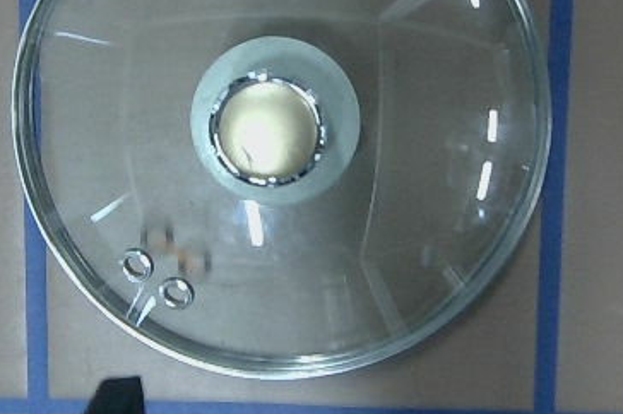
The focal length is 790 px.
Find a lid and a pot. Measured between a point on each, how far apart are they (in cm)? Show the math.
Lid: at (332, 276), depth ≈ 35.4 cm
Pot: at (110, 0), depth ≈ 34.2 cm
Gap across the image ≈ 15.5 cm
Depth gap = 35.4 − 34.2 = 1.2 cm
Total distance = √(gap across the image² + depth gap²) = √(15.5² + 1.2²) = 15.5 cm
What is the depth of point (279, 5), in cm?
34.3
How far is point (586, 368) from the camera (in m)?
0.359
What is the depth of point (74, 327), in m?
0.370
